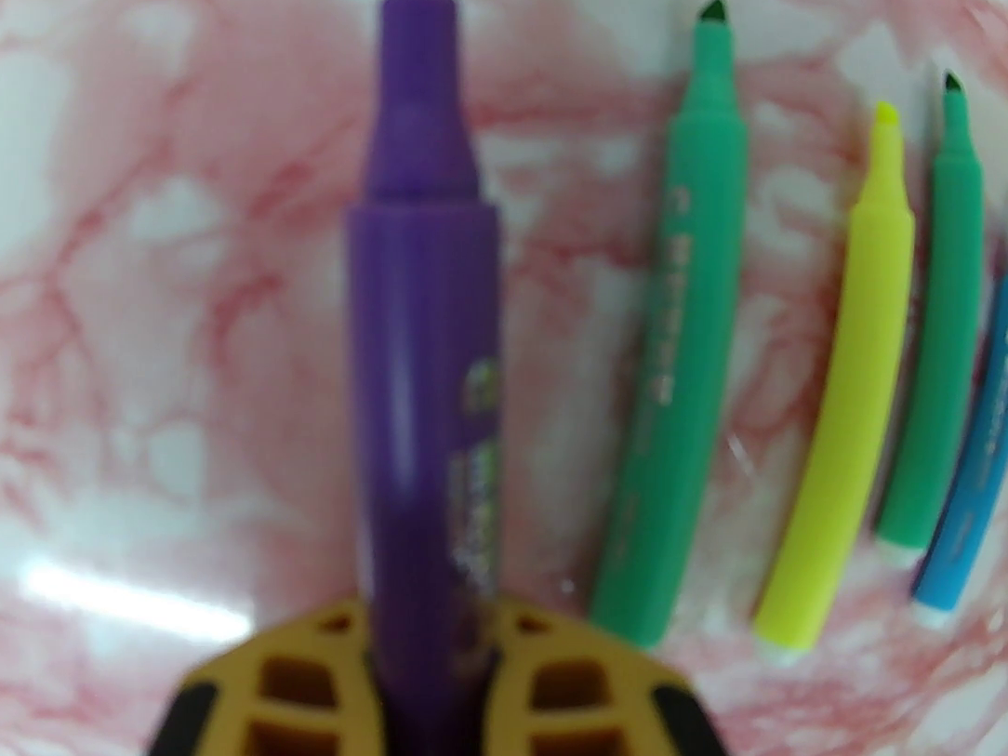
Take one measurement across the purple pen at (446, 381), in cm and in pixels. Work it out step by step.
Actual span ≈ 1.3 cm
Edges: (354, 382), (499, 381)
Span in pixels = √((499 − 354)² + (382 − 381)²) = 145 px
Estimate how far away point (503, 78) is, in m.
0.10
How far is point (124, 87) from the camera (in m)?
0.09
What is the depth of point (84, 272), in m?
0.09
